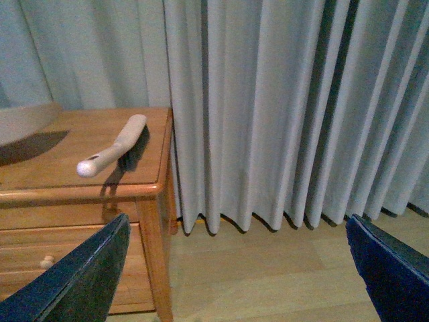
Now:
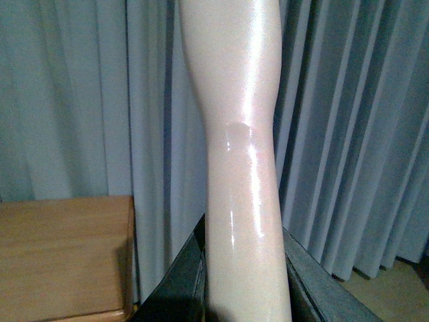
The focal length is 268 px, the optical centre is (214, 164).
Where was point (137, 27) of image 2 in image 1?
out of view
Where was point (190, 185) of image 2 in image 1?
[228, 96]
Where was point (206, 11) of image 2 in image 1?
out of view
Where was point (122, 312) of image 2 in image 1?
[153, 187]
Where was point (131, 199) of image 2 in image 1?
[170, 110]
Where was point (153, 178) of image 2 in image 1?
[191, 88]
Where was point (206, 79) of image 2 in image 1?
out of view
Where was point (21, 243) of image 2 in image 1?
[71, 138]
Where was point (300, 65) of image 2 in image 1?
out of view
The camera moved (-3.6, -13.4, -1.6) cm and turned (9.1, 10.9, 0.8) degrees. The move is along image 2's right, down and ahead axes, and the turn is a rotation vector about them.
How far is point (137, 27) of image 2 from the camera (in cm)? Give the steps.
In image 1: out of view, so can't triangulate
Depth by eye ~ 63.3 cm
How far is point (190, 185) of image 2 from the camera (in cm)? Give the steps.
In image 1: (228, 96)
Lens distortion: small
With the camera's turn undone = (228, 96) rotated by (-9.1, -10.9, -0.8) degrees = (176, 140)
Shift in y = 140 - 185 = -45 px
Pixels from centre = 140 - 164 = -24 px
Depth = (focal length * move down - pixels from centre * move ahead) / shift = (268 * (-13.4) - (-24) * (-1.6)) / (-45) = (-3591.2 - 38.4) / (-45) = -3629.6 / (-45) = 80.7 cm
